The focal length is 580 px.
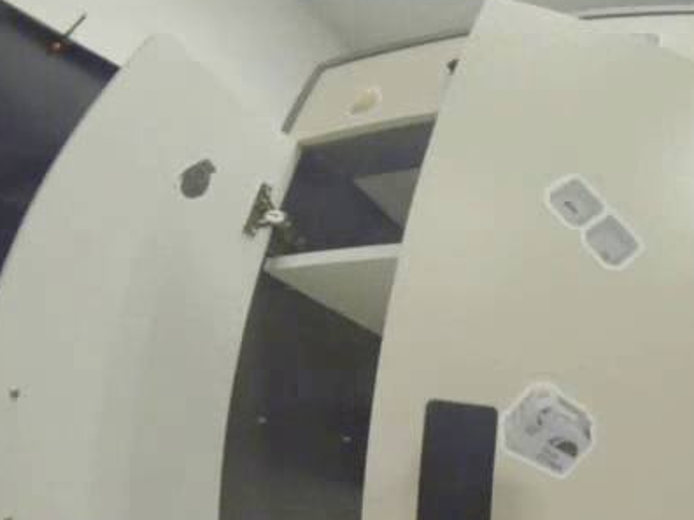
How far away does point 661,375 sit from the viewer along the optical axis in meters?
0.270

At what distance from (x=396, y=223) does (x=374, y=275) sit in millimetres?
260

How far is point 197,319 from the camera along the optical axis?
517mm

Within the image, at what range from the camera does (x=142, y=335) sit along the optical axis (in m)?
0.463

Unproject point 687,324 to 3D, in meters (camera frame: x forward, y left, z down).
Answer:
(0.280, -0.196, 0.038)

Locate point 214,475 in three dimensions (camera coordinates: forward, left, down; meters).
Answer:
(0.509, 0.145, 0.216)

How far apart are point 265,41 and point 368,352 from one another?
154.9 centimetres

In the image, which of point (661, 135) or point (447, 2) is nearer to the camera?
point (661, 135)

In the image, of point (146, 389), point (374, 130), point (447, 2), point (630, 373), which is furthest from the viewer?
point (447, 2)

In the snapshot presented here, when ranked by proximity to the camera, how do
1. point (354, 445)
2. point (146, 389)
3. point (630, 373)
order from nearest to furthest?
1. point (630, 373)
2. point (146, 389)
3. point (354, 445)

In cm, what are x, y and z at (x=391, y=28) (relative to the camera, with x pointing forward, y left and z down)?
(209.9, -6.3, -103.9)

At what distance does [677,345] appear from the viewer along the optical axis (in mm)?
276

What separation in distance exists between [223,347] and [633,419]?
1.290ft

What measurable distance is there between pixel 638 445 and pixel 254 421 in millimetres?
411

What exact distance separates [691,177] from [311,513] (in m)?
0.575

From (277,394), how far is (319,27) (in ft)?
6.224

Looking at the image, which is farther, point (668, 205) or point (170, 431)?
point (170, 431)

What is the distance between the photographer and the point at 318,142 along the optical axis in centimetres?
61.3

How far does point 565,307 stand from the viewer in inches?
11.62

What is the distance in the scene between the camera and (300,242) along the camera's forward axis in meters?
0.634

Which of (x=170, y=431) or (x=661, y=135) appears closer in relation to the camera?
(x=661, y=135)

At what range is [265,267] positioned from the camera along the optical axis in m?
0.599

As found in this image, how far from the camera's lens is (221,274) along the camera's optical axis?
1.786ft
